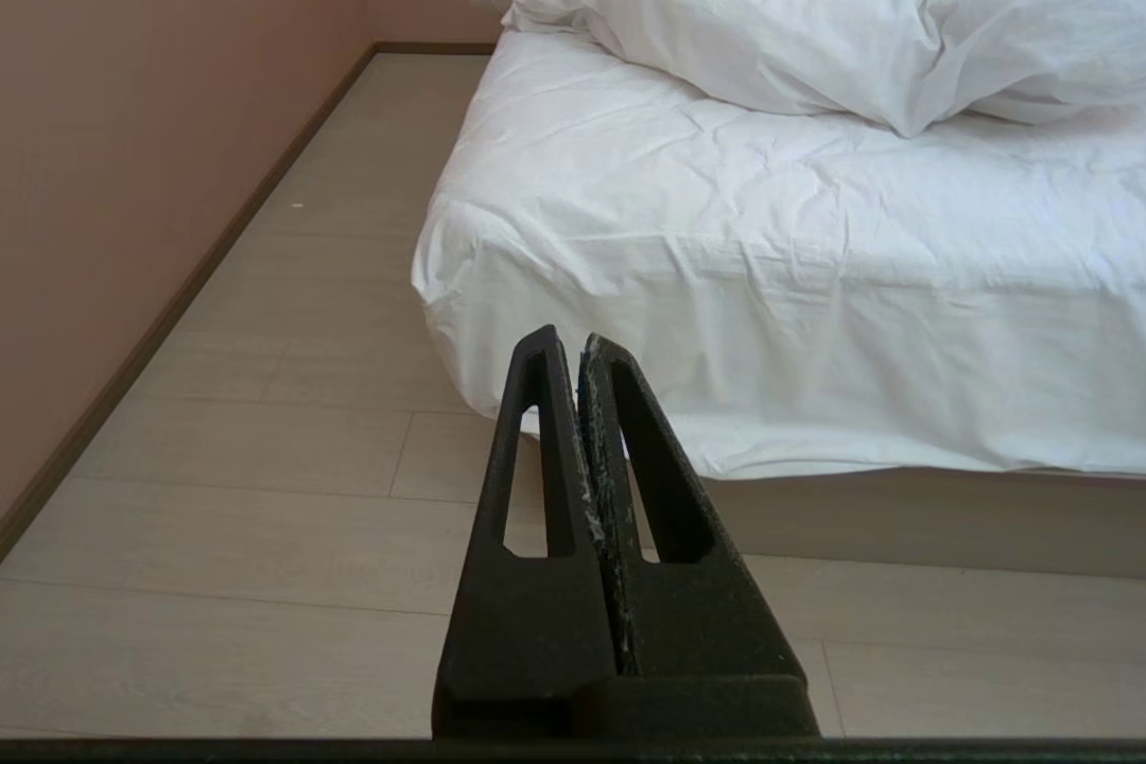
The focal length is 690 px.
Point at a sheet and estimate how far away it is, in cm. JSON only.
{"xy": [889, 300], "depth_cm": 63.7}
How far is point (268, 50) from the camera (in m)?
1.75
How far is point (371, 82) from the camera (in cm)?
235.5
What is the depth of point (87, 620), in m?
0.96
